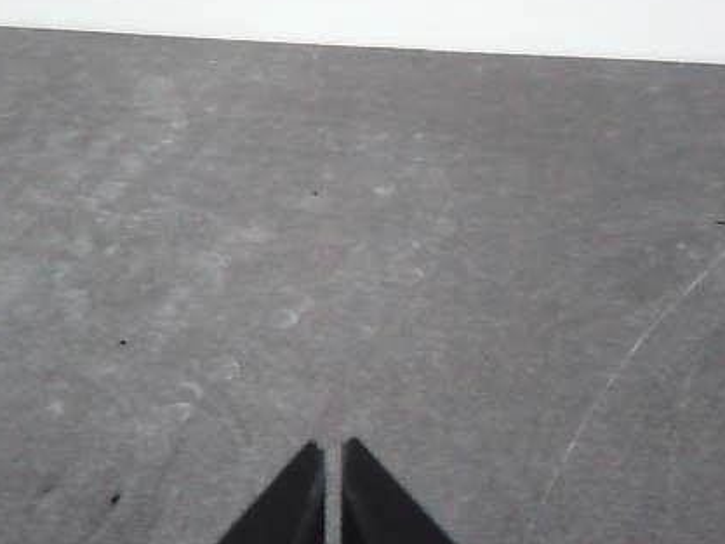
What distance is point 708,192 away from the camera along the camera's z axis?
18.92 inches

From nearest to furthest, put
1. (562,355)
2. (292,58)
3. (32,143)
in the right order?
(562,355) < (32,143) < (292,58)

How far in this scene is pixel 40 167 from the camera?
483mm

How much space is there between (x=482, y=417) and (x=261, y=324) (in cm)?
10.8

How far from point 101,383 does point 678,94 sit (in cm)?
50.1

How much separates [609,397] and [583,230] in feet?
0.462

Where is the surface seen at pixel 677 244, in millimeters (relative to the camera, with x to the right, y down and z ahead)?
(167, -15, 427)

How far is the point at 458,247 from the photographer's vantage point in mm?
417

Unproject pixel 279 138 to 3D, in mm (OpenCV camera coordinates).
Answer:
(-57, -92, 534)

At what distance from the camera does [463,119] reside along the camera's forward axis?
573mm

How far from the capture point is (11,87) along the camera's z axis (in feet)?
1.977

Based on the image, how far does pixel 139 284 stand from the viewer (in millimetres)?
377

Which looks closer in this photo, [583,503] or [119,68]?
[583,503]

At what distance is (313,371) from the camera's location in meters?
0.326

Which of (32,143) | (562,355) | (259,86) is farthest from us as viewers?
(259,86)

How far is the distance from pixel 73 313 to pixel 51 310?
1.1cm

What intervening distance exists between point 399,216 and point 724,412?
19.8 centimetres

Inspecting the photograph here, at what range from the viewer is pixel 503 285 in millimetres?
387

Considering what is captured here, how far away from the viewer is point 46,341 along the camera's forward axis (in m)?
0.335

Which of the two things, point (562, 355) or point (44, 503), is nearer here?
point (44, 503)

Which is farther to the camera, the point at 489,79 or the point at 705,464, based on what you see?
the point at 489,79

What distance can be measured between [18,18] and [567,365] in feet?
2.092

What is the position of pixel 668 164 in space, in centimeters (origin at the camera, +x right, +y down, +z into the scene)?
(19.6, -6.9, 51.4)
